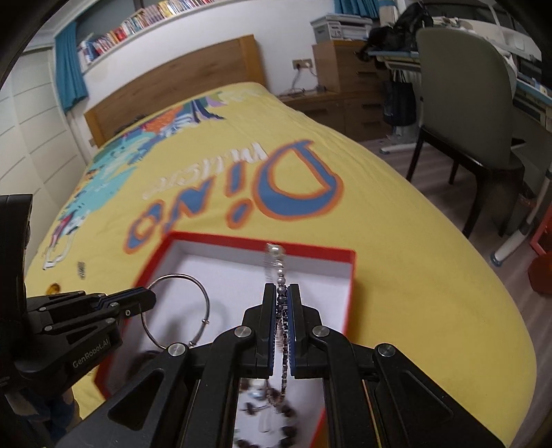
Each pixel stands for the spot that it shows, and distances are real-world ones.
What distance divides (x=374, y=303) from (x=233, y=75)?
1.727m

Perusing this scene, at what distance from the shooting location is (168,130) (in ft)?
3.019

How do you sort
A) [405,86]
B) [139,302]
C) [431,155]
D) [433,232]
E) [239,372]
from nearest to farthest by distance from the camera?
[239,372]
[139,302]
[433,232]
[405,86]
[431,155]

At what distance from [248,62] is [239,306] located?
1.720 m

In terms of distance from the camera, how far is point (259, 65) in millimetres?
1232

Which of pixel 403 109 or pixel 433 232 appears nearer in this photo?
pixel 433 232

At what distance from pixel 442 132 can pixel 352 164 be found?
579 millimetres

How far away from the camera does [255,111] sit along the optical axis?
2.539 ft

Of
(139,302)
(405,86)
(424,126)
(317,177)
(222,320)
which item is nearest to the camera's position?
(139,302)

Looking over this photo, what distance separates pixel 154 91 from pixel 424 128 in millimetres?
1784

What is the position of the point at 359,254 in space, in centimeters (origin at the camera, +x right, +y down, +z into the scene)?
(7.6, 1.9, 19.8)

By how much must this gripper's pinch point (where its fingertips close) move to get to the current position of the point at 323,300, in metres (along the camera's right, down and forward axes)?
(0.035, 0.019, 0.042)

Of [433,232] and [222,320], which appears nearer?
[222,320]

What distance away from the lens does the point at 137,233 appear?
30.1cm

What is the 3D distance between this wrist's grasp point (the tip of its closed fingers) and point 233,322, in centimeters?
7.6

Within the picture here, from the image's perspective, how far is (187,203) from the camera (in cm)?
31.1

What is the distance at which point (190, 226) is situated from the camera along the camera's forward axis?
0.276 metres

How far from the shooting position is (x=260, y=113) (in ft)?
2.371

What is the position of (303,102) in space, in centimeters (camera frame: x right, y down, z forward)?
(15.3, -91.1, 124.8)

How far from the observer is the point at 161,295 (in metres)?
0.208

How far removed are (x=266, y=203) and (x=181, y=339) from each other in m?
0.189

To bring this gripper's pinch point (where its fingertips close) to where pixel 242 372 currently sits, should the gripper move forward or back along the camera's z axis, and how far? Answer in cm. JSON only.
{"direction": "back", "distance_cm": 6.6}

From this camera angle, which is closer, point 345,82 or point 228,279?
point 228,279

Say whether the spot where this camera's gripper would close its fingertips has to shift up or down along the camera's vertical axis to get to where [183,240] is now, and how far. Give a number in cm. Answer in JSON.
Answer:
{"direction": "up", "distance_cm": 3.1}

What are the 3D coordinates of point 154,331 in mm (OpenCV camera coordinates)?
(-133, 101, 178)

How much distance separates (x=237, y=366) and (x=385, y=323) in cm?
13.3

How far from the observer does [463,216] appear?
2.567 feet
